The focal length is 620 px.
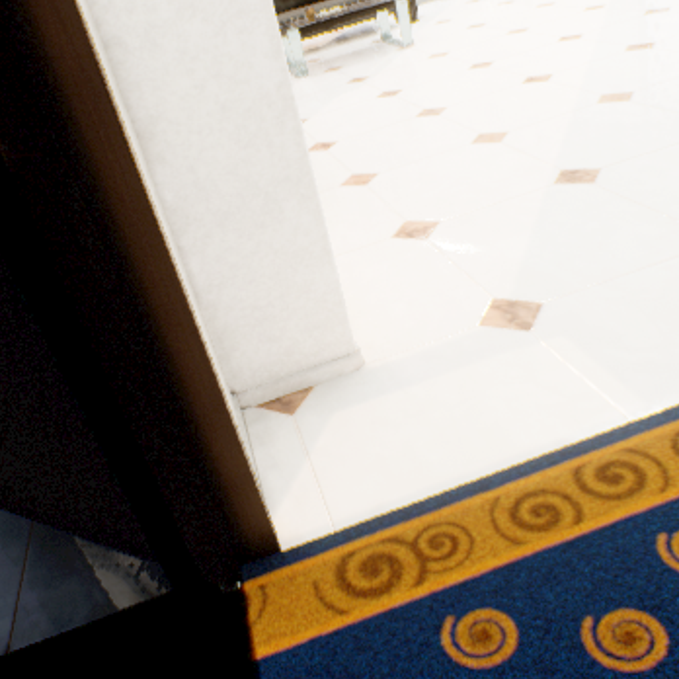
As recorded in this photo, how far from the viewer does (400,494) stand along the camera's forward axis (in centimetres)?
153

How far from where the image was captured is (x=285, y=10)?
6.92 m

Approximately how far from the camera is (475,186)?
286cm

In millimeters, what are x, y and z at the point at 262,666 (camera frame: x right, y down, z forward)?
(-153, 607, 1260)

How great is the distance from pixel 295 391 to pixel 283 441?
0.21 meters

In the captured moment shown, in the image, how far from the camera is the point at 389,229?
2.68 meters

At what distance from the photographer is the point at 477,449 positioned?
1600 millimetres

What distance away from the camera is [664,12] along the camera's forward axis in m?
4.75

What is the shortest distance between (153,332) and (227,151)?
23.9 inches

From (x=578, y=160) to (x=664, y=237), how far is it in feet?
2.62

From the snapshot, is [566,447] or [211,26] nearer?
[211,26]

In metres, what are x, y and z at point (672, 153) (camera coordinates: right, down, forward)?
(1.41, -0.81, 2.72)

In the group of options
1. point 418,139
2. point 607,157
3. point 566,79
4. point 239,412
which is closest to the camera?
point 239,412

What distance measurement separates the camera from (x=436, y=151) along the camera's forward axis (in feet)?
11.0

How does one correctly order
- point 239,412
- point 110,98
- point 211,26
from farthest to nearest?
point 239,412 → point 211,26 → point 110,98

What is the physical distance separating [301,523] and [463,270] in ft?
3.80

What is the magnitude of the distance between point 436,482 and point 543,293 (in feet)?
2.74

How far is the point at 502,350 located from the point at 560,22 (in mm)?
4602

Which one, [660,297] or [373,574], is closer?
[373,574]

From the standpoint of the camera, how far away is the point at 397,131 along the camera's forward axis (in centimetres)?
376

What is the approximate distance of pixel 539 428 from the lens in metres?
1.62

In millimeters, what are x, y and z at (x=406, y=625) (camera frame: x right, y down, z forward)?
(119, 529, 1273)

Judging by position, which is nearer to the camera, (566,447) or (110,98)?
(110,98)
